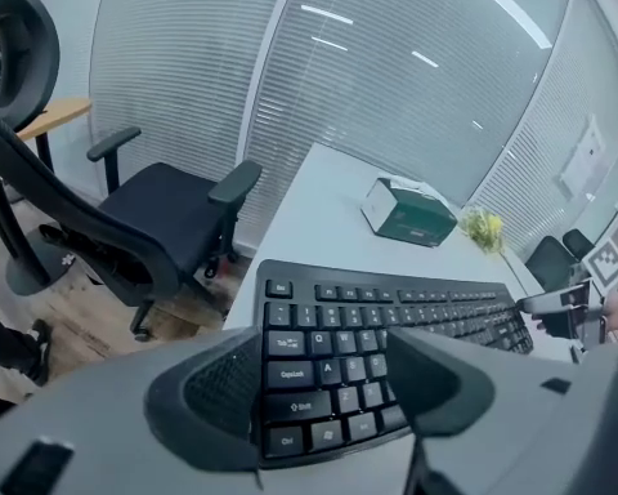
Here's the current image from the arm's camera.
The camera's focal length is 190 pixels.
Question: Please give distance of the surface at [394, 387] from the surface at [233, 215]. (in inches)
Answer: ~24.8 inches.

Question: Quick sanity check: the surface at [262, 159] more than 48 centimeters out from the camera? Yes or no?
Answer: Yes.

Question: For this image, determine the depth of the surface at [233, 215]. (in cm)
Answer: ~61.2 centimeters.

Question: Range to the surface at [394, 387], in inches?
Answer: ~3.1 inches.

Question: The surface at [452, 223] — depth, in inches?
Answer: ~11.9 inches.

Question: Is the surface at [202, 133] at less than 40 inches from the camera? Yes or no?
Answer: Yes.

